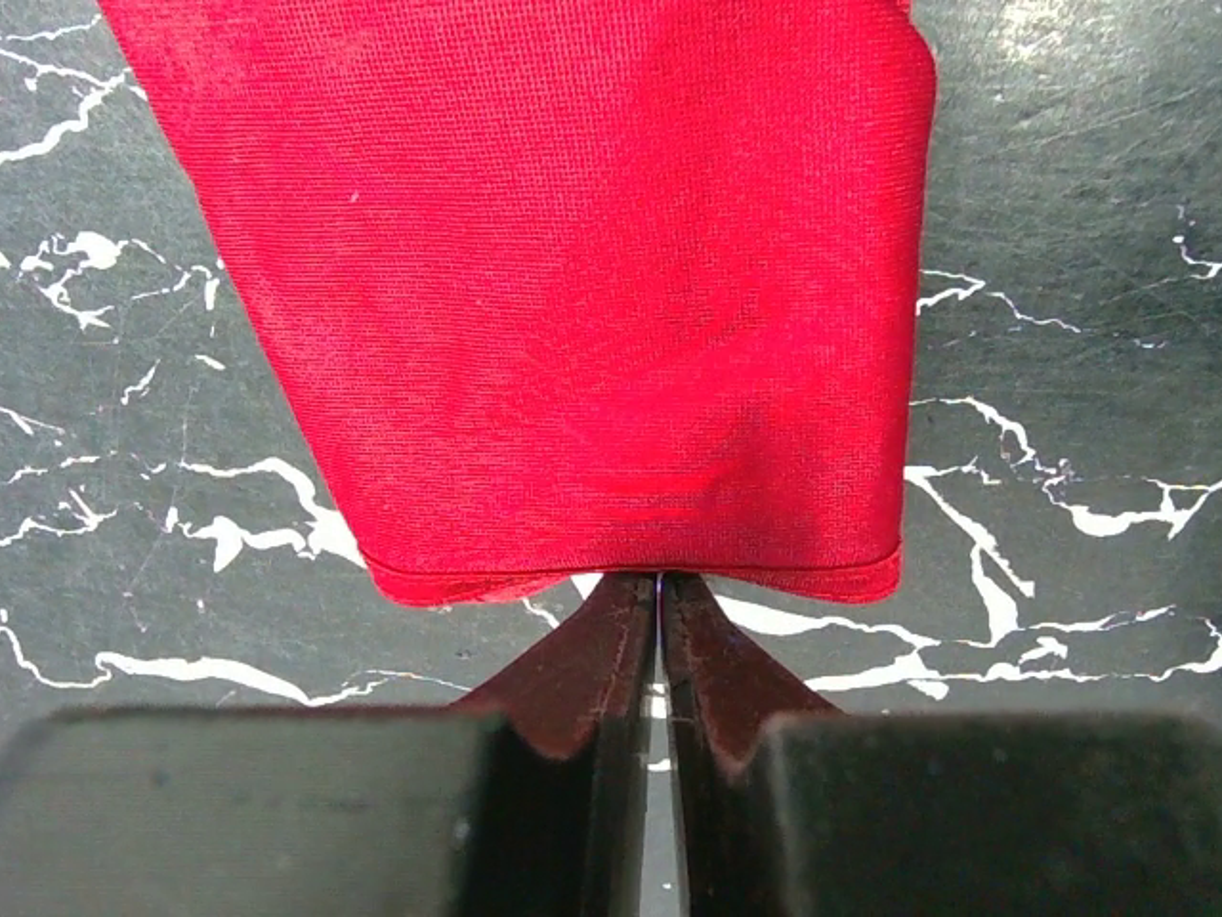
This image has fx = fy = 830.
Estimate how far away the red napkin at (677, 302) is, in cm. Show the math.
Actual span ≈ 9.1 cm
Edges: (245, 302), (911, 302)
Apparent span = 911 - 245 = 666 px
Depth = focal length * actual span / apparent span = 830 * 9.1 / 666 = 11.3 cm
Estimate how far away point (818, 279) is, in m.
0.107
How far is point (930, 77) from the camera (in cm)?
10.5
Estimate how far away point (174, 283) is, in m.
0.134
